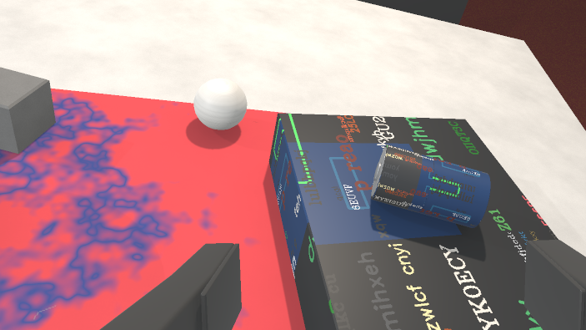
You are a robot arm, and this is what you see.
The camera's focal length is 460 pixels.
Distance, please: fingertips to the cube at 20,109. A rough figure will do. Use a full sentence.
The cube at 20,109 is located 10 inches from the end effector's fingertips.
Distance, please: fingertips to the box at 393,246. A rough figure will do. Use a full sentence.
The box at 393,246 is located 4 inches from the end effector's fingertips.
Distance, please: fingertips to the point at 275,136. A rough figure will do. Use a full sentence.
The point at 275,136 is located 8 inches from the end effector's fingertips.
